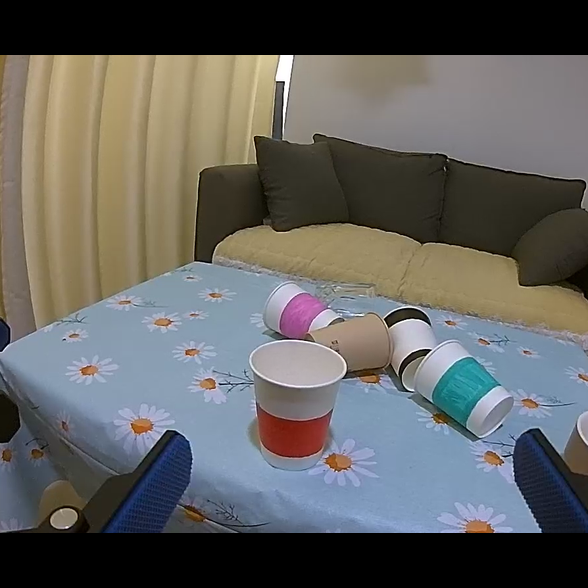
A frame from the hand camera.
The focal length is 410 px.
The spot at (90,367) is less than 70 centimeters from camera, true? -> yep
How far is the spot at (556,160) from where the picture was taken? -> approx. 131.3 centimeters
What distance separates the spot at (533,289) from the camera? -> approx. 95.2 centimeters
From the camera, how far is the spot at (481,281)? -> approx. 99.7 centimeters
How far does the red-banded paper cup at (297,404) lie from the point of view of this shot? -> approx. 28.1 centimeters
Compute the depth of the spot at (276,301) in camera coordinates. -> approx. 52.5 centimeters
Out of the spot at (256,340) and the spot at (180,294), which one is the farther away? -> the spot at (180,294)
